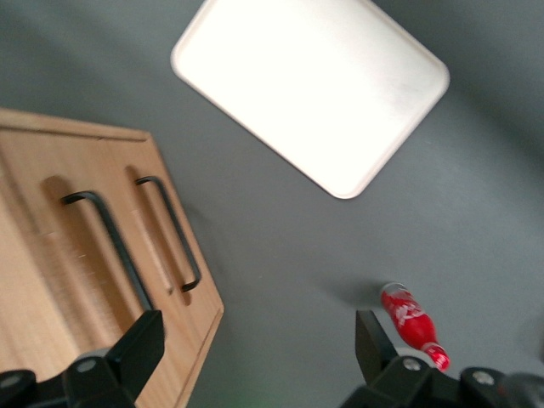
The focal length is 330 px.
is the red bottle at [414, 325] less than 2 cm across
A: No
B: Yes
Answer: A: No
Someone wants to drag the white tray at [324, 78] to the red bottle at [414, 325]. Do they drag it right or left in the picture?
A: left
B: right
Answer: B: right
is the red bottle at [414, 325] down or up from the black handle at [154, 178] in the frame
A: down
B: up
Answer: A: down
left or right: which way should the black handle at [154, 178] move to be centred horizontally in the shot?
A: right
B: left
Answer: A: right
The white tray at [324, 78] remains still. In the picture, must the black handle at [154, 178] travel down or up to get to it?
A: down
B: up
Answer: B: up
